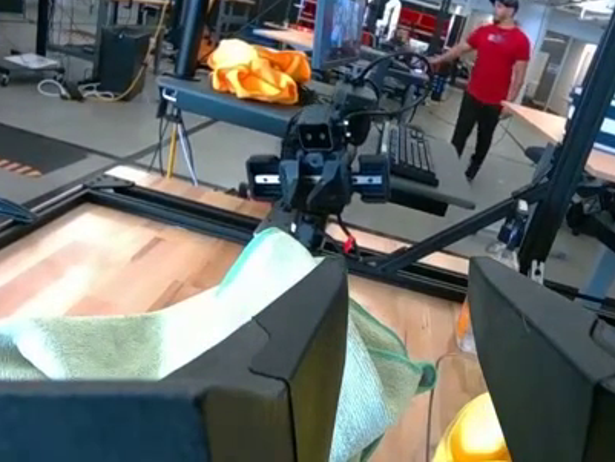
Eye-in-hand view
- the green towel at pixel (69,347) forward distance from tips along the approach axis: 0.181 m
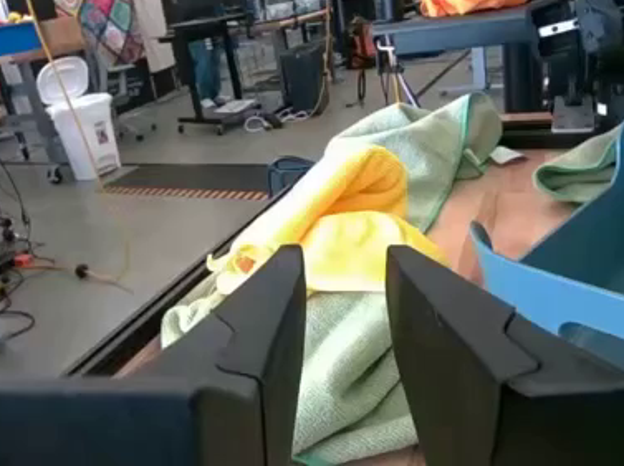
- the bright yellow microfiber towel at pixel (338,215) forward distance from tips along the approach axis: 0.240 m
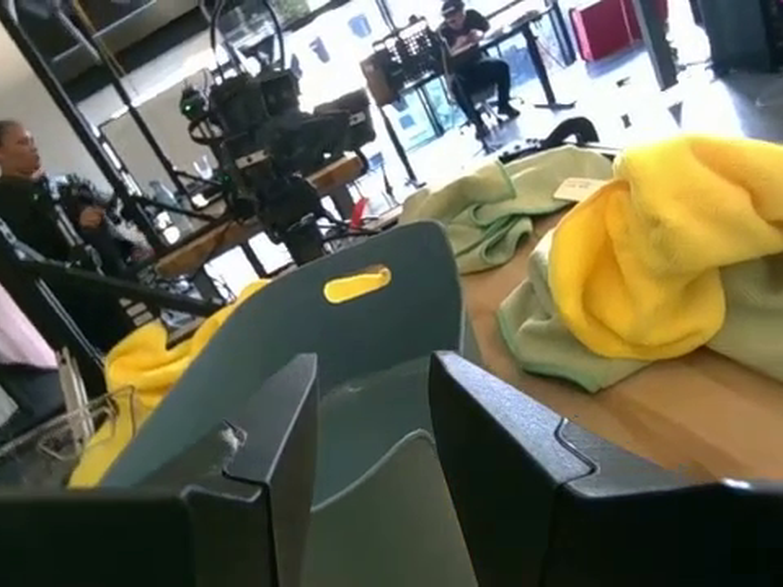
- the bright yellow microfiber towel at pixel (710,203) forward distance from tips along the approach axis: 0.163 m
